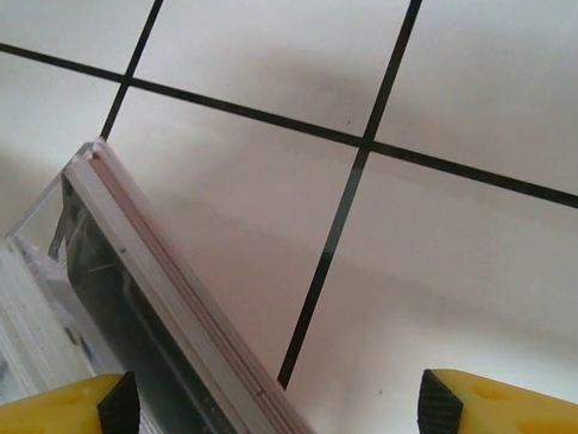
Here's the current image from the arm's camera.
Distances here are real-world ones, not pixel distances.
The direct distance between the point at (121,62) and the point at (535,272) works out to 170 mm.
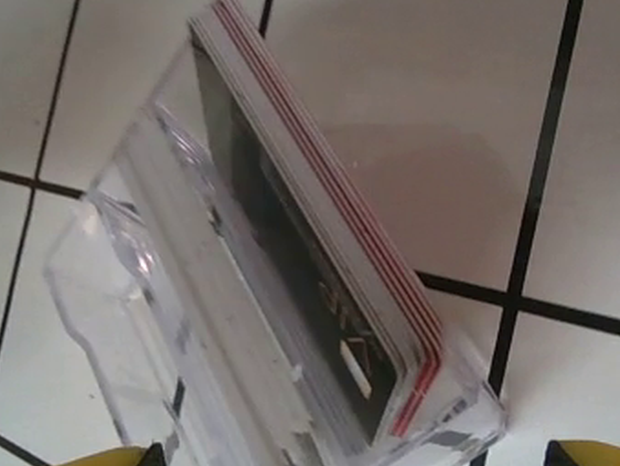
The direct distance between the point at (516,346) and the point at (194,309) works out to 80 mm.
